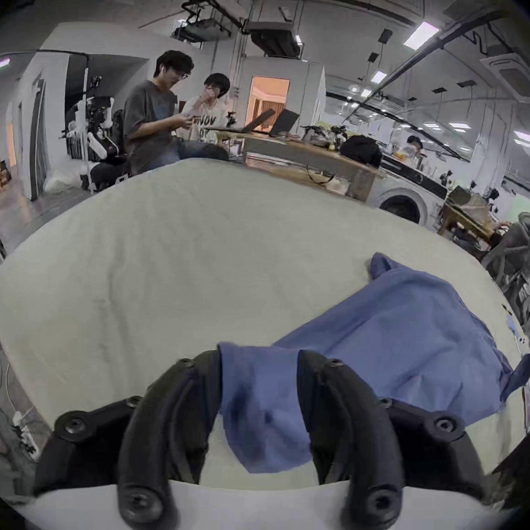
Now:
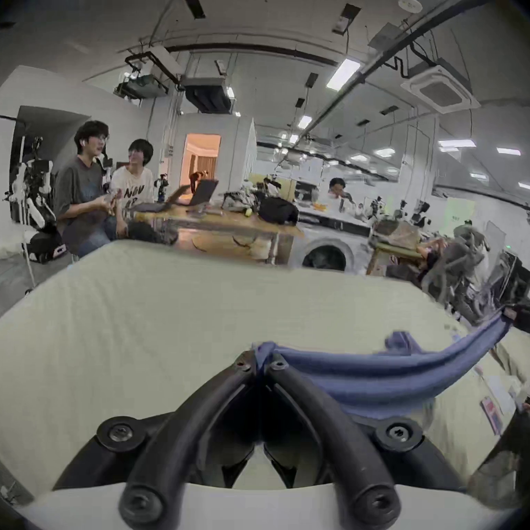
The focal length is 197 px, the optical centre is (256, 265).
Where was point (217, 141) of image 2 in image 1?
[286, 85]
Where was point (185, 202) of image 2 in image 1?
[265, 131]
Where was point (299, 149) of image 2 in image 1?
[370, 105]
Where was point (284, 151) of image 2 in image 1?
[354, 105]
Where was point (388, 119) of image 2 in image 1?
[465, 92]
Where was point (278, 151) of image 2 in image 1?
[347, 105]
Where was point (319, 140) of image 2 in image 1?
[392, 99]
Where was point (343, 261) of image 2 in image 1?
[417, 217]
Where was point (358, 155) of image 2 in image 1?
[432, 124]
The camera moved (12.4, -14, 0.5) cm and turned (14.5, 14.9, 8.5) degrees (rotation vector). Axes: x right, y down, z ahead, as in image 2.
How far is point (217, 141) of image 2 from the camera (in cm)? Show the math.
In image 1: (286, 85)
Lens distortion: too large to triangulate
Estimated depth: about 513.6 cm
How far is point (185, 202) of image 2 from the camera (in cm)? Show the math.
In image 1: (265, 131)
Lens distortion: too large to triangulate
Estimated depth: about 130.5 cm
